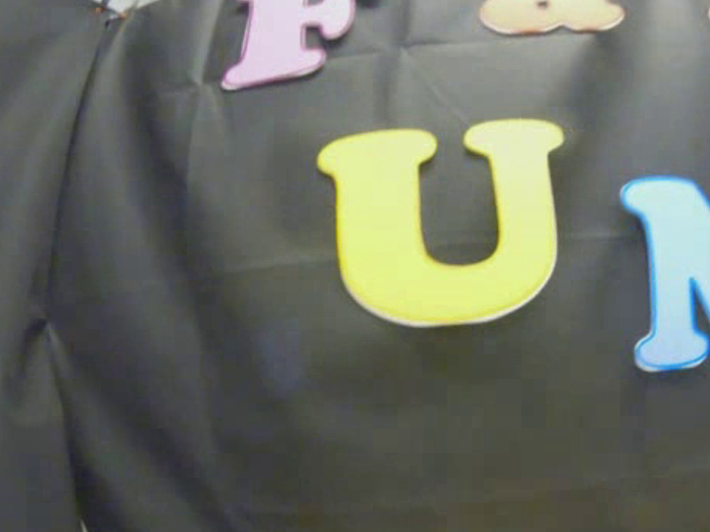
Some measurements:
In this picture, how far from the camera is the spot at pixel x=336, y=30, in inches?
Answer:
30.2 in
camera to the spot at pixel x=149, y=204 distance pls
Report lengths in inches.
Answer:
30.6 in
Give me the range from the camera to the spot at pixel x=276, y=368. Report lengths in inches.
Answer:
27.4 in
